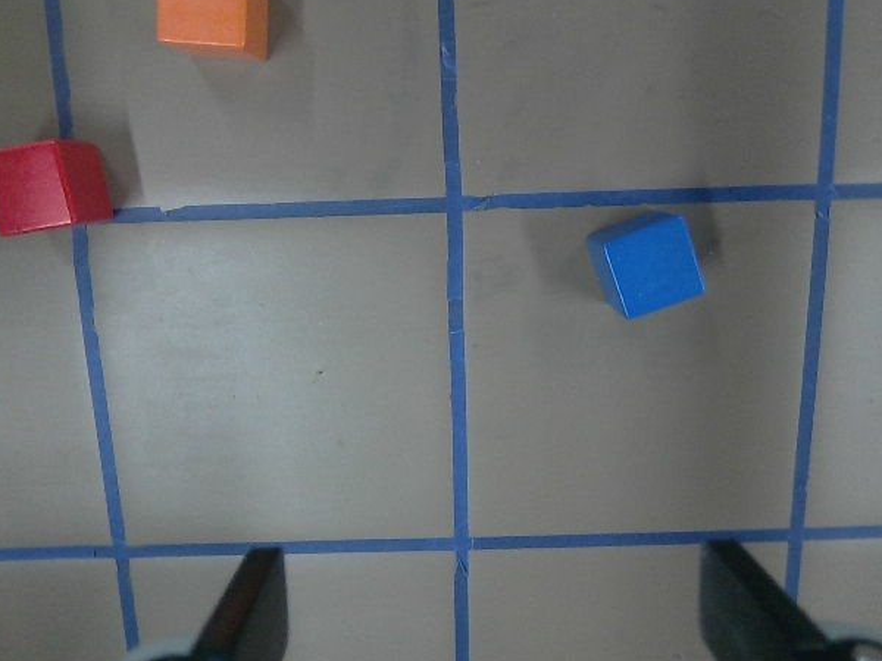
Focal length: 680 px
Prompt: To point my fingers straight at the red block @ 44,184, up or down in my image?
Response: up

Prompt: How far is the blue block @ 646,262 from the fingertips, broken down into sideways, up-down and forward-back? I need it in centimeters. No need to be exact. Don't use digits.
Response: right eleven centimetres; up six centimetres; forward twenty-five centimetres

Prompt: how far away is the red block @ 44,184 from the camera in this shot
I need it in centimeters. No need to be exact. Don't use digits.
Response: thirty-nine centimetres

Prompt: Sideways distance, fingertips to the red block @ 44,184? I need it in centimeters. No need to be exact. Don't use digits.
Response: left twenty-four centimetres

